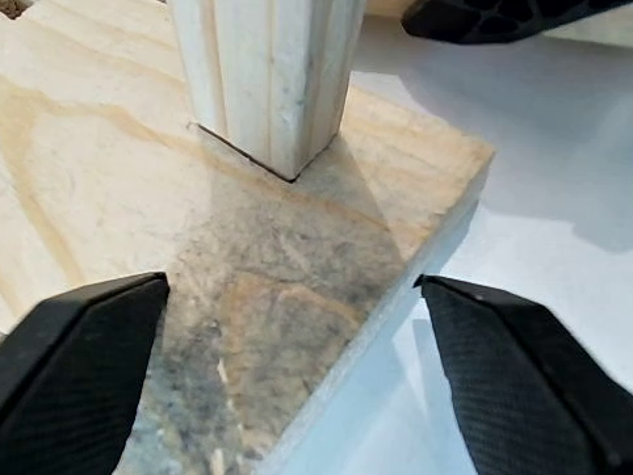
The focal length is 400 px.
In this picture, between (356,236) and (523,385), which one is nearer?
(523,385)

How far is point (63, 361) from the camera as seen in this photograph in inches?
2.24

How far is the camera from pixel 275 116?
0.314 feet

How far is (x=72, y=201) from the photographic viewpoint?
0.113 meters

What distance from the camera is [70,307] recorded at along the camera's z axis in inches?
2.56

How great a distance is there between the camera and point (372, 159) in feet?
0.365

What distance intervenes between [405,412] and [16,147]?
143 millimetres

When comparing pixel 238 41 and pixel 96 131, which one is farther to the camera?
pixel 96 131

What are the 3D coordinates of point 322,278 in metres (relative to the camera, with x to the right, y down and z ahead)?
(0.001, 0.010, 0.095)

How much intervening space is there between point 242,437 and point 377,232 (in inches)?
2.23

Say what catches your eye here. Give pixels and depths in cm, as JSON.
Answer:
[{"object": "seat board", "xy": [59, 165], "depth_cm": 11.9}]

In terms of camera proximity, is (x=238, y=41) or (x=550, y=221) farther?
(x=550, y=221)

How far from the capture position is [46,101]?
0.132 metres

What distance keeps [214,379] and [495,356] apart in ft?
0.188

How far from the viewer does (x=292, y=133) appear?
0.097 m

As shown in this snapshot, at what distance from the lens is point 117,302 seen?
2.88 inches

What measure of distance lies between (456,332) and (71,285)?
0.314 feet

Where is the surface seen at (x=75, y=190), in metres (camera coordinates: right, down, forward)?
(-0.071, -0.014, 0.114)
